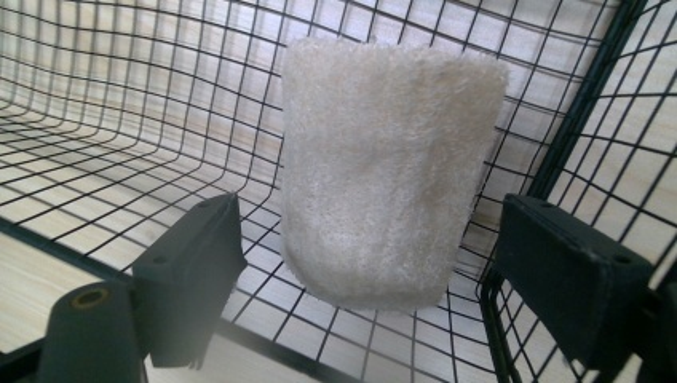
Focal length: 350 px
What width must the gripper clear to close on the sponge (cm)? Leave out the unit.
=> 5.6
